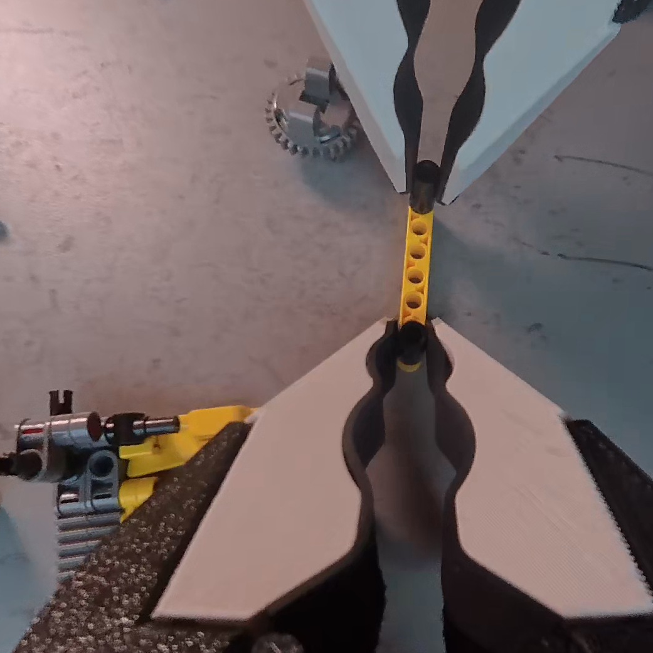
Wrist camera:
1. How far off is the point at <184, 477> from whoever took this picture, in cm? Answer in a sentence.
Looking through the camera, the point at <184, 477> is about 8.7 cm away.
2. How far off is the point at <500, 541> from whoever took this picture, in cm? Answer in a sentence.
Looking through the camera, the point at <500, 541> is about 6.7 cm away.
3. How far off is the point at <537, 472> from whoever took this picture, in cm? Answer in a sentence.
Looking through the camera, the point at <537, 472> is about 7.7 cm away.
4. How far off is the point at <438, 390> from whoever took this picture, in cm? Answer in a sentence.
Looking through the camera, the point at <438, 390> is about 12.5 cm away.
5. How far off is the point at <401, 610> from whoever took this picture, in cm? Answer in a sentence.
Looking through the camera, the point at <401, 610> is about 12.9 cm away.
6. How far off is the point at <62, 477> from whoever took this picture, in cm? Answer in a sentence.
Looking through the camera, the point at <62, 477> is about 13.8 cm away.
